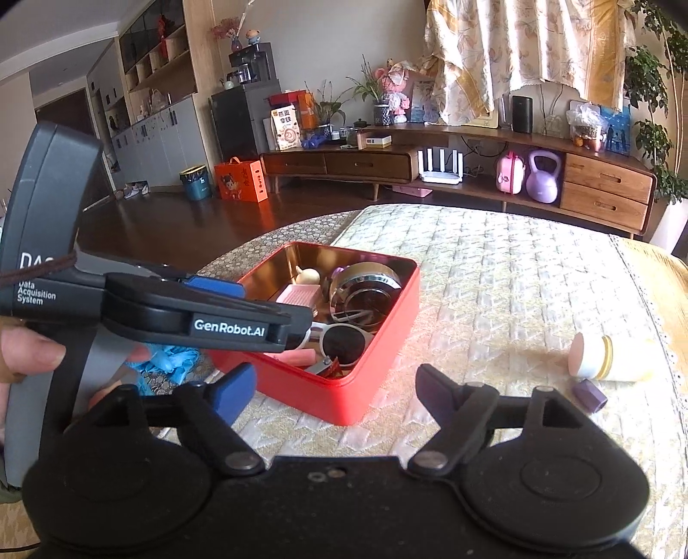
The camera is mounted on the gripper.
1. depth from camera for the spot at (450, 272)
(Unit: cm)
42.6 centimeters.
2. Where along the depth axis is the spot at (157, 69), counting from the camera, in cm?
233.9 centimeters.
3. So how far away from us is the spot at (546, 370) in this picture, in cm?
26.8 centimeters.
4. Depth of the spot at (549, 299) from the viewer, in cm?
34.8 centimeters.
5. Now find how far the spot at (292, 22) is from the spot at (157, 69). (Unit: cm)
171.8 centimeters.
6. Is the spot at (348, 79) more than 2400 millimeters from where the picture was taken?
No.
